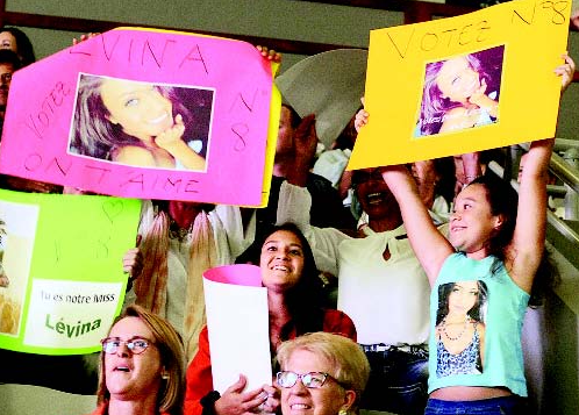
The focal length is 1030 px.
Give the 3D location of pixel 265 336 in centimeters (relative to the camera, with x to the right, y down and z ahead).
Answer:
(-6, 33, 265)

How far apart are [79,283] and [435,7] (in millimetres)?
2609

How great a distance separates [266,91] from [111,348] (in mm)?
1031

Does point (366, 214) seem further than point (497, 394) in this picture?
Yes

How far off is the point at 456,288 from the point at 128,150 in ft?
3.48

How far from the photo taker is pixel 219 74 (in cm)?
311

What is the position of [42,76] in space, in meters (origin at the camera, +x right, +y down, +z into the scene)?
(-0.75, -0.40, 3.10)

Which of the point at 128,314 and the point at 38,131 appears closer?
the point at 128,314

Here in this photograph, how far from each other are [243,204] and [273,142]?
22cm

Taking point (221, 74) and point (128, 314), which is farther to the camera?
point (221, 74)

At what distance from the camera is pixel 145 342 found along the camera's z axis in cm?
240

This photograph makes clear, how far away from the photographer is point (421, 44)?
293 centimetres

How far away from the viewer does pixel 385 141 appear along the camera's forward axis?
287 cm

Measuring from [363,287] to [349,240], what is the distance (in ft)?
0.80

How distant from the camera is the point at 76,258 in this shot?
2933mm

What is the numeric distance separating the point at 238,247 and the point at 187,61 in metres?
0.60

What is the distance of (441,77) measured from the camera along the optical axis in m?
2.85

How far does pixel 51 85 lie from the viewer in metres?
3.08

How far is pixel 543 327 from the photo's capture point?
9.23 ft

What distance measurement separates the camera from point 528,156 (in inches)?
105

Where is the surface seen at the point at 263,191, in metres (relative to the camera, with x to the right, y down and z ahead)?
(-0.08, -0.05, 3.01)
